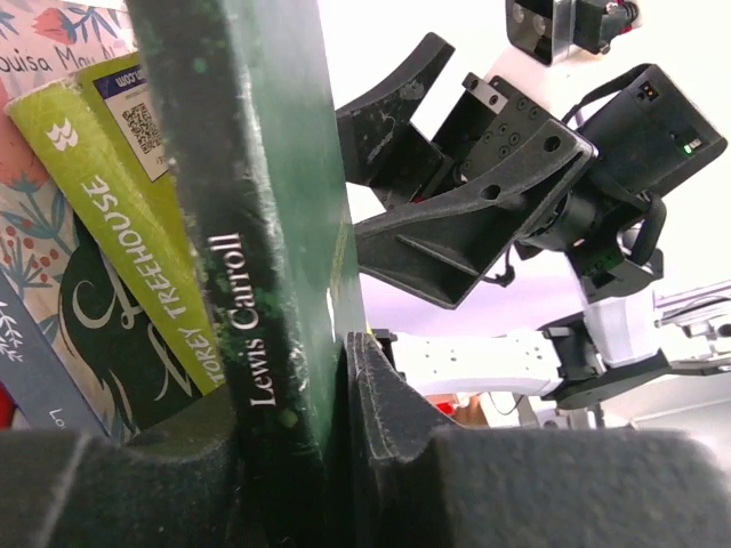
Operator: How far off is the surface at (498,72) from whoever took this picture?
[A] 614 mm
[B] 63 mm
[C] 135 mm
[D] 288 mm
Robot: [D]
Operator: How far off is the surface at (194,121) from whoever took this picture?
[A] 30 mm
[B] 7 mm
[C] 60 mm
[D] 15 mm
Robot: [C]
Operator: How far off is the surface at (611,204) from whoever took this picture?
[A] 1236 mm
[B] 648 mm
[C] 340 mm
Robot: [C]
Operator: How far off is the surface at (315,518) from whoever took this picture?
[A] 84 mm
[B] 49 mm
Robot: [A]
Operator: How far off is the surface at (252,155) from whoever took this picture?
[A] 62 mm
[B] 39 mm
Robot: [A]
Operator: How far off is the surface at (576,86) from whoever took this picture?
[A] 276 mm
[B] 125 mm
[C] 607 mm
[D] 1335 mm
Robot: [A]
